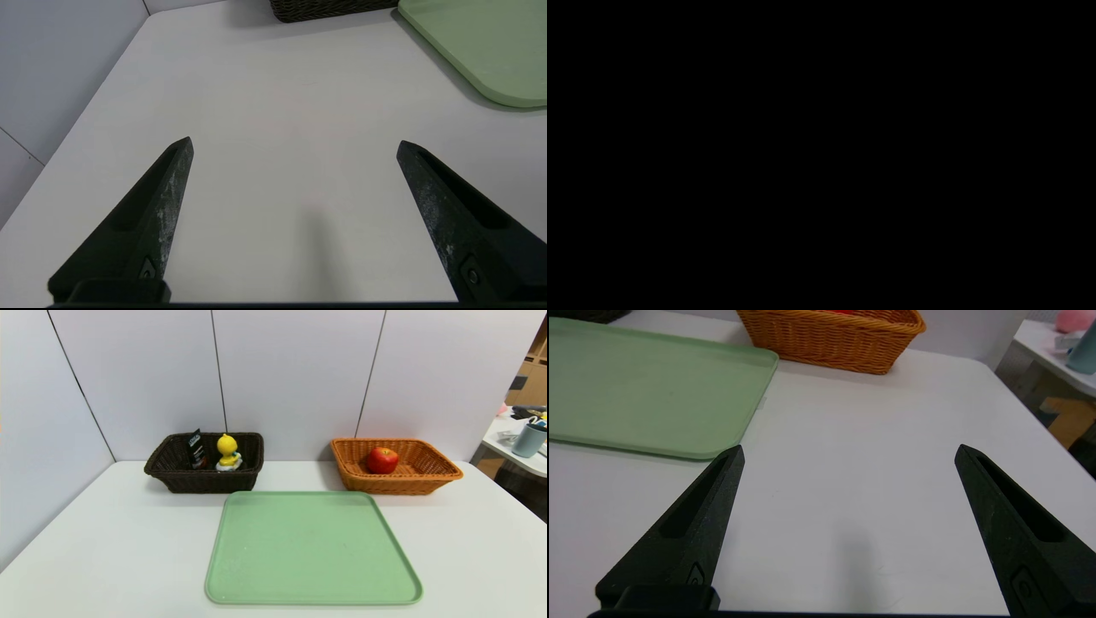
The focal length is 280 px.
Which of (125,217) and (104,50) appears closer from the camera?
(125,217)

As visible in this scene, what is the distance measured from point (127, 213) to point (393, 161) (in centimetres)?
19.4

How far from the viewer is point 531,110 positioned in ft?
0.770

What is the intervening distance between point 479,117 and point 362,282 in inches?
7.19

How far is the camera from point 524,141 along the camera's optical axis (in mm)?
214

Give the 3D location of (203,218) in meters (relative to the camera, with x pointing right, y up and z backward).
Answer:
(-0.051, -0.046, -0.204)

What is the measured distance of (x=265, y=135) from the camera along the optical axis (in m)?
0.258

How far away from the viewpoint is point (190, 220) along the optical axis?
0.204 m

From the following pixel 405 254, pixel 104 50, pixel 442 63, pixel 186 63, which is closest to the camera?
pixel 405 254

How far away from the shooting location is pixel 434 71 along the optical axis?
291 mm

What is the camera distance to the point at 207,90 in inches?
12.77

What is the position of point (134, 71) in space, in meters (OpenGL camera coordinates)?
(-0.196, 0.119, -0.385)

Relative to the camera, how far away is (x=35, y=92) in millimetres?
282

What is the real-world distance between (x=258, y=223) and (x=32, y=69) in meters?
0.286

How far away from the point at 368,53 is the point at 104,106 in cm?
32.7

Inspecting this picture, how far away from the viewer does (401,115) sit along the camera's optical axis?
0.251 m

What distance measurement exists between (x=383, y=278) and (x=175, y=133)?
22.1 cm

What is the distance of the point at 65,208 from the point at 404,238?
261mm

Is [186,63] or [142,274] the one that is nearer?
[142,274]

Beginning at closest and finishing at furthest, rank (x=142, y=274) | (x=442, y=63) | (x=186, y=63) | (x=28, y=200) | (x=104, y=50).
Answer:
(x=142, y=274) < (x=28, y=200) < (x=442, y=63) < (x=186, y=63) < (x=104, y=50)

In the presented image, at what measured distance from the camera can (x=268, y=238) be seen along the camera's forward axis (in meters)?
0.186

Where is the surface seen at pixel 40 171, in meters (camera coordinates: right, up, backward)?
(-0.235, -0.017, -0.275)

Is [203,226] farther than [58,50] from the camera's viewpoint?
No
